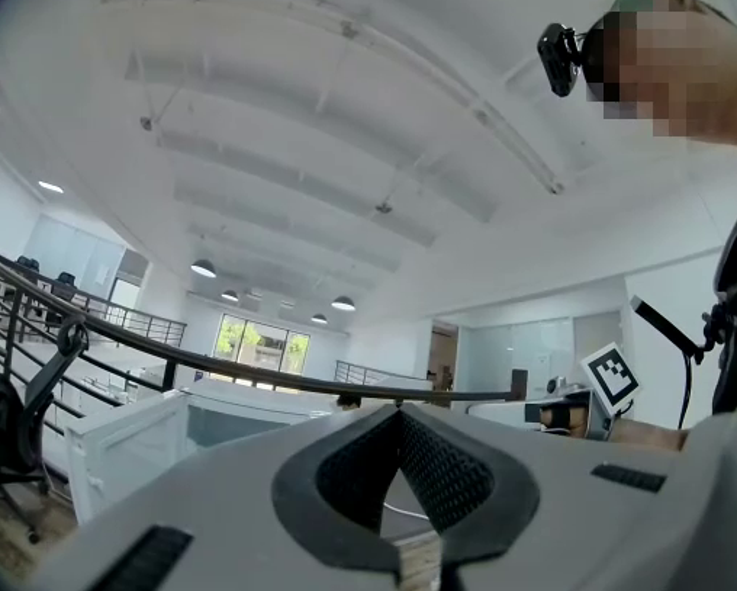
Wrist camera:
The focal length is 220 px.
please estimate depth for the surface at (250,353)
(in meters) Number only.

6.63

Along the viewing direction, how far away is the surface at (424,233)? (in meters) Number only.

4.34

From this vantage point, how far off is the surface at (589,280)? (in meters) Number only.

1.64

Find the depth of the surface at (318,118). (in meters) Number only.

2.25

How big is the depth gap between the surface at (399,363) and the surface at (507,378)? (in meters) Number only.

1.03

